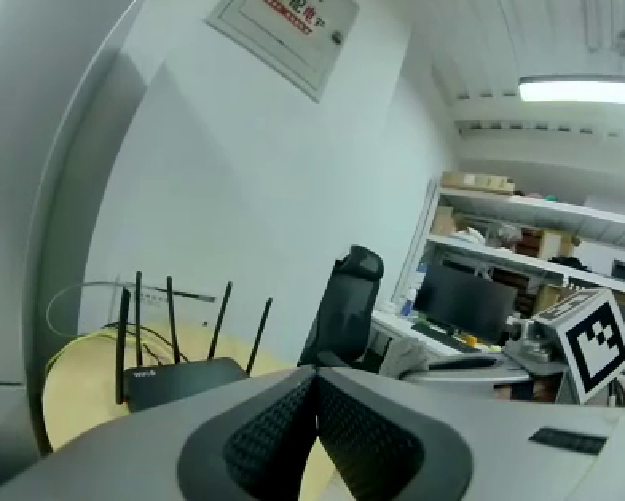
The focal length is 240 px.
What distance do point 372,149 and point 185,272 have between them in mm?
970

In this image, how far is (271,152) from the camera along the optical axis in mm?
786

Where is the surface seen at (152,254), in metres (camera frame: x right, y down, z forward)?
(-0.465, 0.013, 0.629)

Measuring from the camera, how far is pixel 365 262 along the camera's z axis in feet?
4.578

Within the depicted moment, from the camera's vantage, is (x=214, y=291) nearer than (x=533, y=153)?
Yes

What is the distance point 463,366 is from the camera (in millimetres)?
201

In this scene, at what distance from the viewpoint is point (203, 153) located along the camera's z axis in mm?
651

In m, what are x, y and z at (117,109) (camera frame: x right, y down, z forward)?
(-0.635, -0.452, 0.586)

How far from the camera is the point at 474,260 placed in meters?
2.277

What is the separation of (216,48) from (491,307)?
1.958 m

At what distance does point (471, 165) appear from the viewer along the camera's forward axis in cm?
256.9

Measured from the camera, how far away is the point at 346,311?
54.12 inches

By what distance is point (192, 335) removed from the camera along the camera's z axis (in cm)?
65.7

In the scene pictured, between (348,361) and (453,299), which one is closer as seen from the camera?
(348,361)

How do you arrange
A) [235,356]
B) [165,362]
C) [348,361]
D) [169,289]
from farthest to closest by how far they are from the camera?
[348,361] > [235,356] > [165,362] > [169,289]

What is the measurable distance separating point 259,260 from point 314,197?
0.336 m

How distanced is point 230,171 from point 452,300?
1.644 meters

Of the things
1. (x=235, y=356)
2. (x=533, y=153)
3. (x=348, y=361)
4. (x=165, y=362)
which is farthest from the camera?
(x=533, y=153)

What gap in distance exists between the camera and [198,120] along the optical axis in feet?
2.011

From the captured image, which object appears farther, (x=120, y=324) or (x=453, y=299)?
(x=453, y=299)

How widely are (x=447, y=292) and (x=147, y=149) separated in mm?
1876

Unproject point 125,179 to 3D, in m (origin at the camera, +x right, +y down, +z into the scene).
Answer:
(-0.499, -0.186, 0.535)

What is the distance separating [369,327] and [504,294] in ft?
3.070
